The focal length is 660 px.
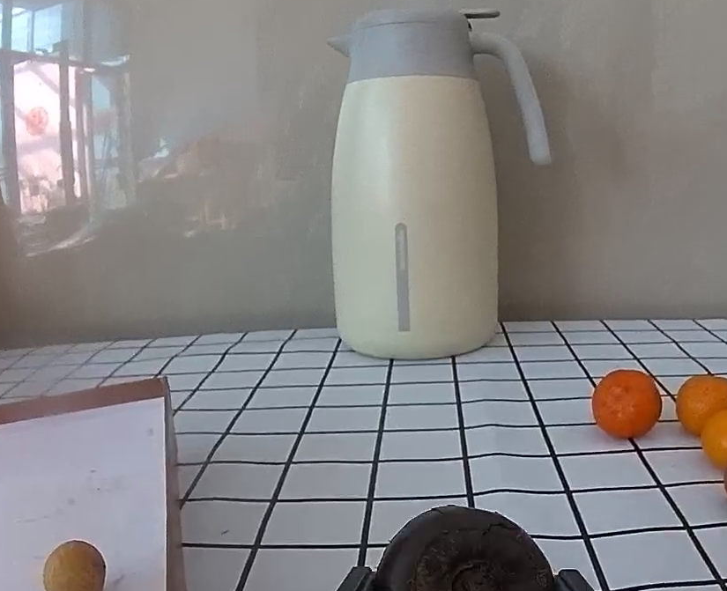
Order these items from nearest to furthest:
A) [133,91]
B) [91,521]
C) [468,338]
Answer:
[91,521] → [468,338] → [133,91]

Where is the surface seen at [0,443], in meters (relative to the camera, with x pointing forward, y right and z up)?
(0.320, -0.204, -0.070)

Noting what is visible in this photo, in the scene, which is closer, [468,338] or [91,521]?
[91,521]

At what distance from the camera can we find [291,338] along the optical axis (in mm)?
573

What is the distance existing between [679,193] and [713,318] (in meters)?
0.13

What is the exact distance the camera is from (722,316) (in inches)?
23.36

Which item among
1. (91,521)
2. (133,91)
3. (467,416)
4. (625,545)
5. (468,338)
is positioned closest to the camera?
(625,545)

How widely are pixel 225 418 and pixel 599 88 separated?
44.0 cm

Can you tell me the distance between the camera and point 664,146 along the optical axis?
57.3 centimetres

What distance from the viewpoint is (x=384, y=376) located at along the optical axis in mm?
464

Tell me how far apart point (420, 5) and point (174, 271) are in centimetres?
34.6

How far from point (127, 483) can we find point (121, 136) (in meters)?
0.42

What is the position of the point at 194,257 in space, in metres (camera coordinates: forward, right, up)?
(0.642, -0.168, 0.041)

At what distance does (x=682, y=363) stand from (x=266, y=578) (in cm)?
35.9

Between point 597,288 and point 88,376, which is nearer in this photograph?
point 88,376

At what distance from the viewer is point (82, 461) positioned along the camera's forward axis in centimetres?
33.1

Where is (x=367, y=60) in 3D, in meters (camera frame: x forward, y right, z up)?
(0.477, -0.002, 0.178)

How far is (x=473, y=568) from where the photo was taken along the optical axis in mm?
128

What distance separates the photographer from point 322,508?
0.29 m

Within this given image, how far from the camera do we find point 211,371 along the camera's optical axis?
1.655ft

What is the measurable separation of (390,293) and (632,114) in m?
0.30

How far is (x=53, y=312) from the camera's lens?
0.67 m

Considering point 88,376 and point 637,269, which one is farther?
point 637,269
